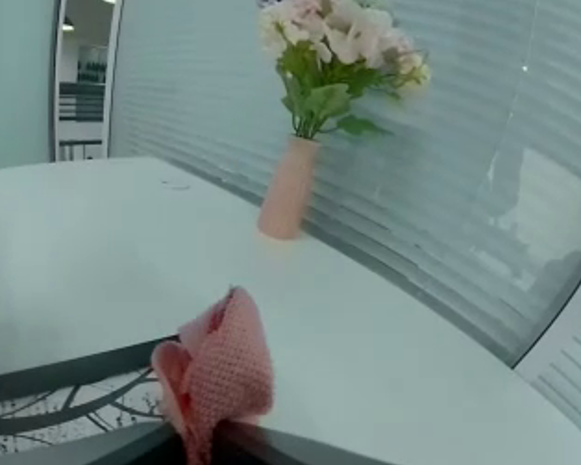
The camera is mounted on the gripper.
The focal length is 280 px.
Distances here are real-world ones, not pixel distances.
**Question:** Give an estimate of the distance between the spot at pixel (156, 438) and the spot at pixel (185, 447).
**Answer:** 1.6cm

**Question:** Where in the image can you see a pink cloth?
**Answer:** (215, 354)

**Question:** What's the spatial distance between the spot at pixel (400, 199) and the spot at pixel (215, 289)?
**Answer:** 26.8cm

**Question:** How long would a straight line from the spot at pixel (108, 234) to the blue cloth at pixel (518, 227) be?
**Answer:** Not visible

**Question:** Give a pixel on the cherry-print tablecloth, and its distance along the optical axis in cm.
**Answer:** Not in view

